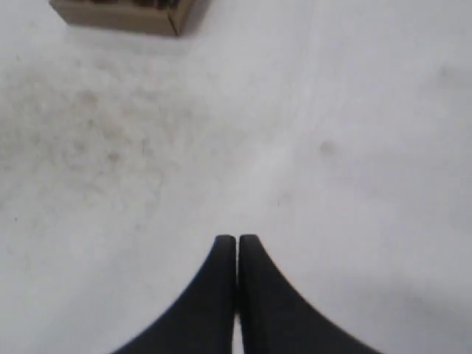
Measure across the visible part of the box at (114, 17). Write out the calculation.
Real size: about 15.4 cm
Opposite edges: (63, 17), (186, 17)
Size in the image = 186 - 63 = 123 px
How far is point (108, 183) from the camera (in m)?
0.355
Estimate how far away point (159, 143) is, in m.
0.367
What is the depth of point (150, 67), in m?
0.411
